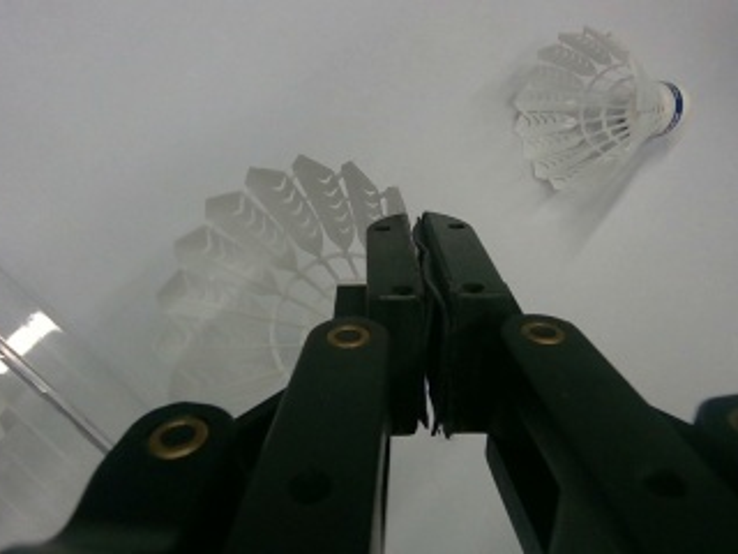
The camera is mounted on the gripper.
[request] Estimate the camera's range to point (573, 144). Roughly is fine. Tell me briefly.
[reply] Approximately 24 centimetres.
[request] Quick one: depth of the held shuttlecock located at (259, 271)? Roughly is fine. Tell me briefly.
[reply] Depth: 20 centimetres.
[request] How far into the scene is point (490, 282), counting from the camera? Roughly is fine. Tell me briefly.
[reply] 9 centimetres.
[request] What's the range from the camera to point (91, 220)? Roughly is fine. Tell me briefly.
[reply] Roughly 20 centimetres from the viewpoint.
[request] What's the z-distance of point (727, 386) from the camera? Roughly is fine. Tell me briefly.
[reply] Estimated at 22 centimetres.
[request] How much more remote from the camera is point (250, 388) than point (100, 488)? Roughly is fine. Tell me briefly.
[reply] 14 centimetres.
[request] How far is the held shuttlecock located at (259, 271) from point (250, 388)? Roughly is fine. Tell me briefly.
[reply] 5 centimetres
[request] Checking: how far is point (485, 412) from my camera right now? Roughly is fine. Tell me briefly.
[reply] About 9 centimetres from the camera.
